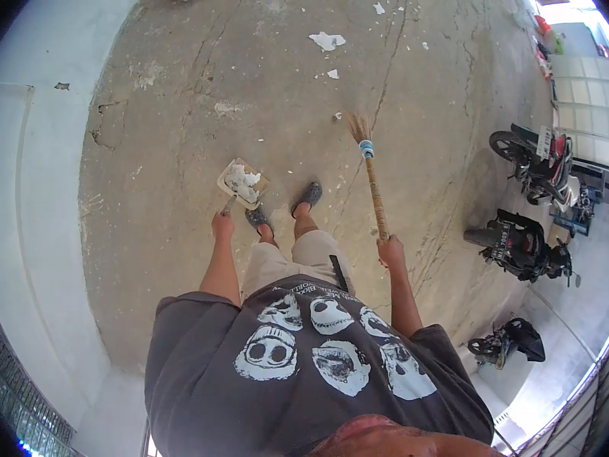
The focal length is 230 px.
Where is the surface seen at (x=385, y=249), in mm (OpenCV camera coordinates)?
(223, 58, 620)

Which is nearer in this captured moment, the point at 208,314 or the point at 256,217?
the point at 208,314

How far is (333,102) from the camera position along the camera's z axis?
126.9 centimetres

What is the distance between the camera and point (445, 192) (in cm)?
157.6

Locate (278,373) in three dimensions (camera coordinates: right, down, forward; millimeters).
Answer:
(-30, 168, 232)

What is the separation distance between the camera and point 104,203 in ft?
3.82

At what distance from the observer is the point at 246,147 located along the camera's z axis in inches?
49.79

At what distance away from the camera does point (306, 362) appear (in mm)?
257

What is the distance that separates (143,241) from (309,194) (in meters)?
1.14

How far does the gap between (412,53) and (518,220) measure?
5.535 ft

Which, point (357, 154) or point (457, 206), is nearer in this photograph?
point (357, 154)

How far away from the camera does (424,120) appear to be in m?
1.37

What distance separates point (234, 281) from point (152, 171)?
1124 mm

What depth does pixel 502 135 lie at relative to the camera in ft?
4.40

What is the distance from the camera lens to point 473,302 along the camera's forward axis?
2053mm

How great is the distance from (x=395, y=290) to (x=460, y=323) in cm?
239.6

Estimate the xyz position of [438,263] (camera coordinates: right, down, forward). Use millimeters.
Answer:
(1153, 302, 1769)

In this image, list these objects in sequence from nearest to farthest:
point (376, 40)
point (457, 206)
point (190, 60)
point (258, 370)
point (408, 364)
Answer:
point (258, 370) < point (408, 364) < point (190, 60) < point (376, 40) < point (457, 206)

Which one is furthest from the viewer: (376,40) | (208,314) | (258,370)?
(376,40)

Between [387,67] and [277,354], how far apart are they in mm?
1665

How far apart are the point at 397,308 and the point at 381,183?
1102mm

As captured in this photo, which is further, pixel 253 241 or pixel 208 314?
pixel 253 241

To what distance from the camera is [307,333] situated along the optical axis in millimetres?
347
